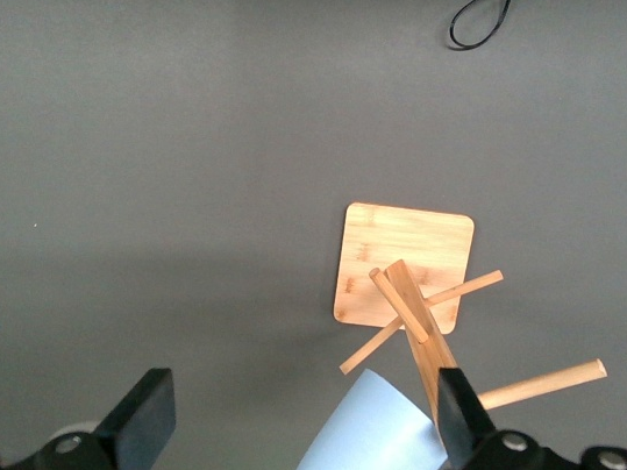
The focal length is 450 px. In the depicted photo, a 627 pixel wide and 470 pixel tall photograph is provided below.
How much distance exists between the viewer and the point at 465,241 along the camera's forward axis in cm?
56.1

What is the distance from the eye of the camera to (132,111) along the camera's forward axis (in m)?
0.550

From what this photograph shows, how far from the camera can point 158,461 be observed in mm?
669

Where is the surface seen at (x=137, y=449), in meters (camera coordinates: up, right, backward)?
(-0.060, -0.049, -0.128)

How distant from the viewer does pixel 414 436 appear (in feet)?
0.905

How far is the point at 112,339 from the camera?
2.048 feet

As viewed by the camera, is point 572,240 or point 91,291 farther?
point 91,291

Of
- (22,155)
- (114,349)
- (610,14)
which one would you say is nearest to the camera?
(610,14)

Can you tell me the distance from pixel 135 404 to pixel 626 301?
25.63 inches

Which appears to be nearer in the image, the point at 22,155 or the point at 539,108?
the point at 539,108

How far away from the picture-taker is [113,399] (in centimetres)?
64.7

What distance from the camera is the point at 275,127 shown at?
54.7 centimetres

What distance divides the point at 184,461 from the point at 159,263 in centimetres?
30.3

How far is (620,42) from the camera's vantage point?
1.662ft

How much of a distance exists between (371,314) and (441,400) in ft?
1.484

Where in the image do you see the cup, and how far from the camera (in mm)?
(364, 450), 279 mm

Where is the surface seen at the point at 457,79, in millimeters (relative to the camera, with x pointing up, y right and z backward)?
(185, 171, -525)

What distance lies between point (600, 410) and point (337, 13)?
2.094ft
